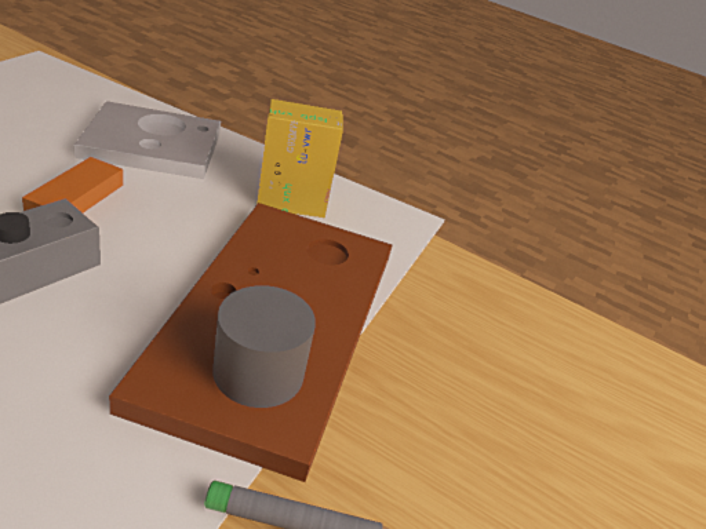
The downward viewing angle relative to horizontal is 36 degrees.
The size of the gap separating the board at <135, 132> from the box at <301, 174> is 47 millimetres.
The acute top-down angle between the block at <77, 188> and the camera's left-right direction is 70 degrees.
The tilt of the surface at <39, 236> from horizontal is 0 degrees.
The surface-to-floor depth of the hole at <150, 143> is 4 millimetres.
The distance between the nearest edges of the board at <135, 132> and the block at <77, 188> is 19 millimetres.
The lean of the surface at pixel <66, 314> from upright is 90 degrees.
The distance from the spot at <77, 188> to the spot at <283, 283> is 173 millimetres.
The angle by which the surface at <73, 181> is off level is 0 degrees.
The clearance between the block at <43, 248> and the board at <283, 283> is 70 millimetres.
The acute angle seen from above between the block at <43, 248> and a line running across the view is 49 degrees.
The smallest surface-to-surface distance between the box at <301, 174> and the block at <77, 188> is 105 millimetres.
